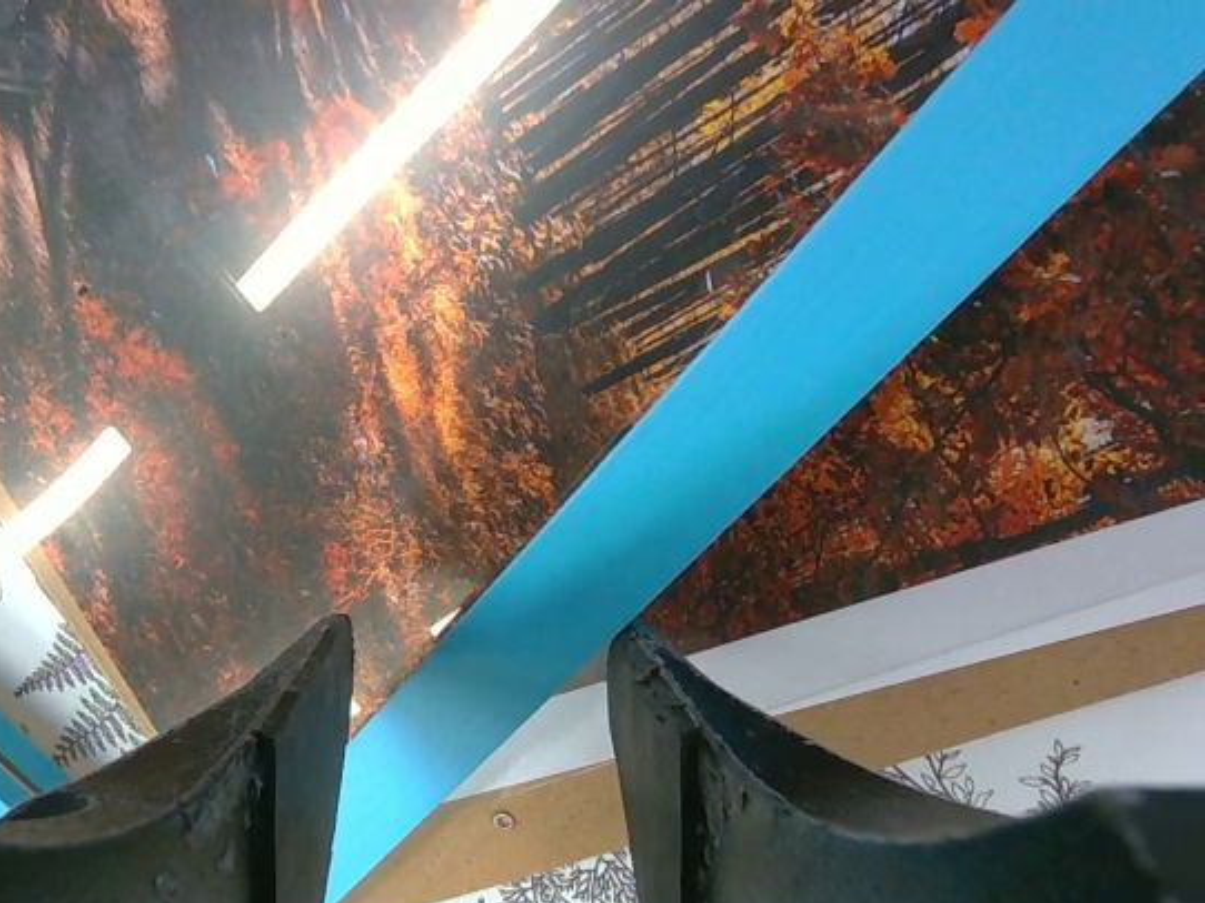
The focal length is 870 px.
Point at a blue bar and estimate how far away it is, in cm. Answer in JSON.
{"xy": [1063, 83], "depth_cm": 10.4}
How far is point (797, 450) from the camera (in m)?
0.12
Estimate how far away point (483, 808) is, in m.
0.19
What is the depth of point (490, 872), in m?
0.19
